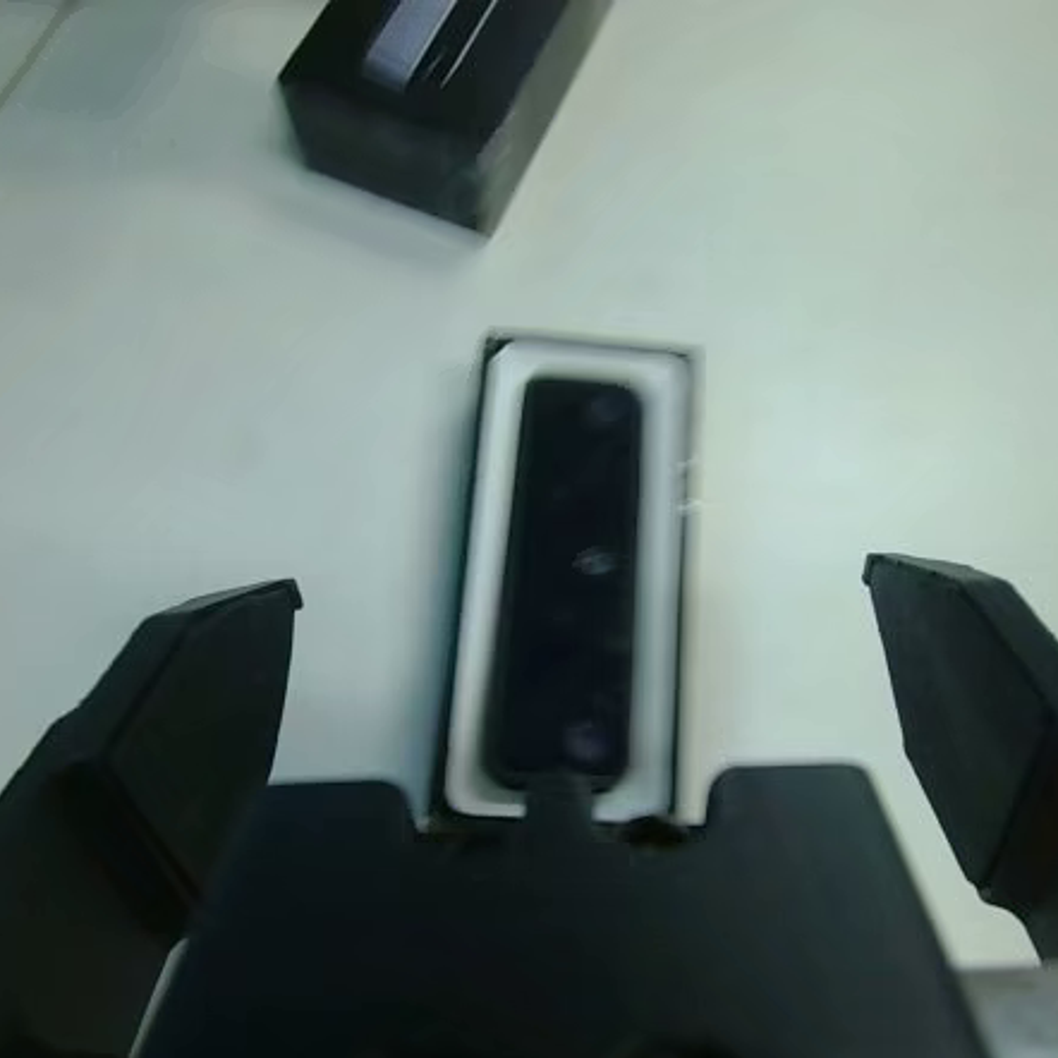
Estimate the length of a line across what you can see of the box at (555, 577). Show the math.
True size ≈ 4.5 cm
Edge pixels: (462, 572), (684, 586)
Size in the image = √((684 − 462)² + (586 − 572)²) = 222 px
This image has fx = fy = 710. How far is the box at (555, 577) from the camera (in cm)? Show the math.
Distance from the camera = focal length × true size ÷ size in the image = 710 × 4.5 ÷ 222 = 14.4 cm
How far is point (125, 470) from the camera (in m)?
0.16
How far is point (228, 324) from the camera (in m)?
0.17
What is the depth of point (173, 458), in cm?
16.3
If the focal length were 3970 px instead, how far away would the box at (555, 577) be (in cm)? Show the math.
Distance from the camera = focal length × true size ÷ size in the image = 3970 × 4.5 ÷ 222 = 80.5 cm
